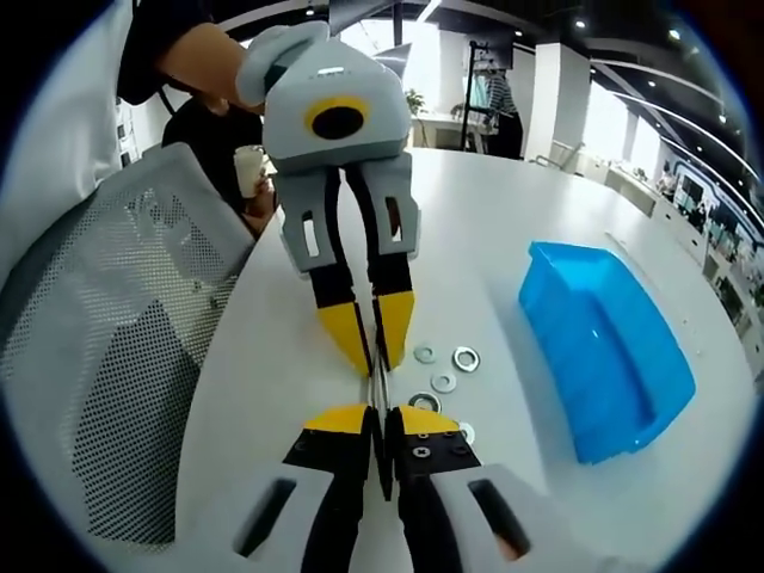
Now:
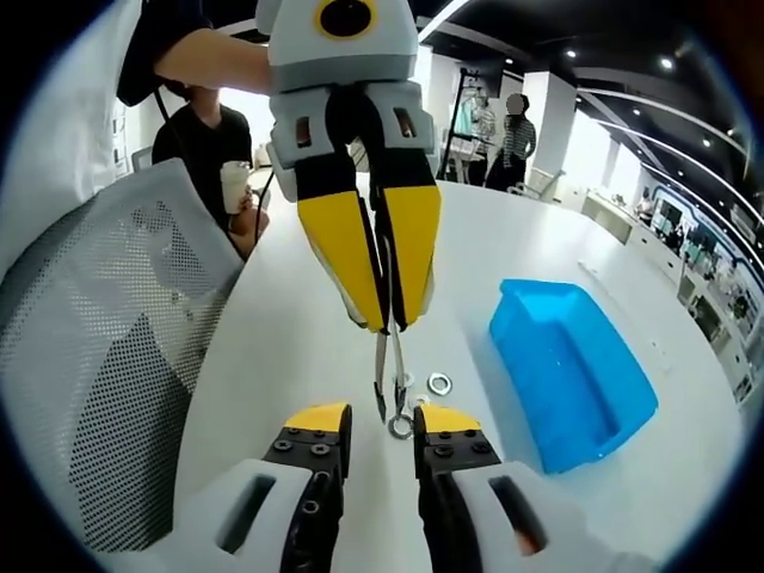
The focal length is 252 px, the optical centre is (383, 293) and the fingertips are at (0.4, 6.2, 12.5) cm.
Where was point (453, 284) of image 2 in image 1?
[478, 254]
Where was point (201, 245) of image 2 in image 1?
[210, 226]
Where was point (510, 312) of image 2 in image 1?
[541, 278]
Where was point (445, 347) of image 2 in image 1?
[471, 319]
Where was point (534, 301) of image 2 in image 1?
[565, 267]
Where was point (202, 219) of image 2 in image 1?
[209, 199]
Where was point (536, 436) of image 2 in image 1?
[572, 420]
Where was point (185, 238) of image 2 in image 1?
[194, 220]
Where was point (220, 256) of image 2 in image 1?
[231, 235]
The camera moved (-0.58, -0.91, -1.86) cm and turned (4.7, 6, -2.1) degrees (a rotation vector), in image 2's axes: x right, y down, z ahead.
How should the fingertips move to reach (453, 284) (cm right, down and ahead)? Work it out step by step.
Same point in image 1: (478, 254)
Lens distortion: small
Corrected for the turn = (478, 254) rotated by (-4.7, -6, 2.1) degrees = (449, 279)
Disparity in y = 279 - 284 = -5 px, too small to triangulate
Estimated depth ~ 28.3 cm
Right of the camera = (x - centre x) * depth / focal length = (453 - 383) * 28.3 / 252 = 7.9 cm
Down from the camera = (y - centre y) * depth / focal length = (284 - 293) * 28.3 / 252 = -1.0 cm
Offset = (right, down, depth) - fingertips = (7.9, -1.0, 28.3) - (0.4, 6.2, 12.5) = (7.5, -7.2, 15.8) cm
Between the fingers? no
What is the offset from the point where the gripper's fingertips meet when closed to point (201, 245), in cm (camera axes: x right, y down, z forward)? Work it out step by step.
Same point in image 1: (210, 226)
Lens distortion: too large to triangulate
Estimated depth ~ 21.4 cm
Right of the camera ~ -19.5 cm
Down from the camera ~ -5.2 cm
Offset = (right, down, depth) - fingertips = (-19.5, -5.2, 21.4) - (0.4, 6.2, 12.5) = (-19.9, -11.4, 8.9) cm
Between the fingers? no
